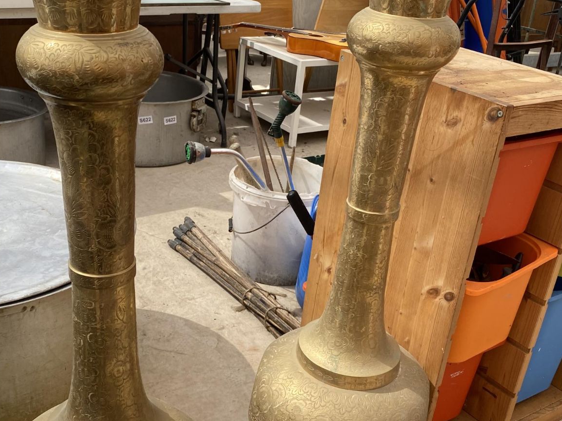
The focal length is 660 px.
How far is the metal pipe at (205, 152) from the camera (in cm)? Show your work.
Edges: (185, 158), (268, 188)
True size ~ 32.2 cm
Apparent size = sqrt((268 - 185)**2 + (188 - 158)**2) = 88 px
Depth = focal length * true size / apparent size = 660 * 32.2 / 88 = 241.5 cm
